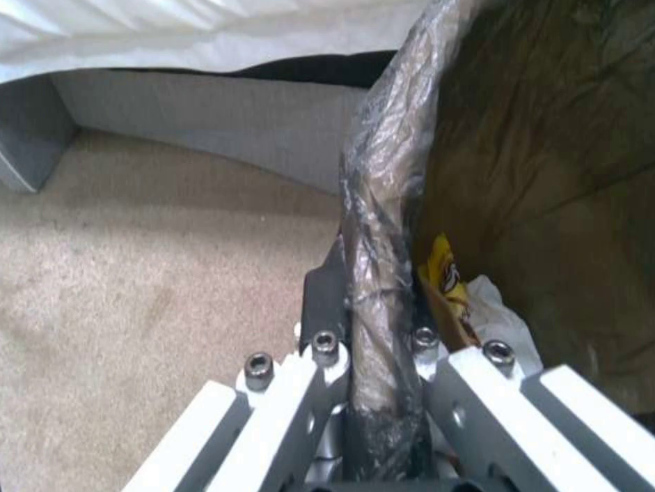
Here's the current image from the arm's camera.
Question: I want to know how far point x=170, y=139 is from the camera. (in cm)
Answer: Around 67.7 cm.

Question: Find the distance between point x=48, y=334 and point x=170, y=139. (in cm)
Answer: Around 33.3 cm.

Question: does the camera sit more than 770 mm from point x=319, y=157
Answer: No.

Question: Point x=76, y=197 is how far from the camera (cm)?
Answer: Around 62.1 cm.

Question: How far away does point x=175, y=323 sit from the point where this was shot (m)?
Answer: Around 0.518 m.

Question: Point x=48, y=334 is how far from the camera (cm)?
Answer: Around 50.2 cm.

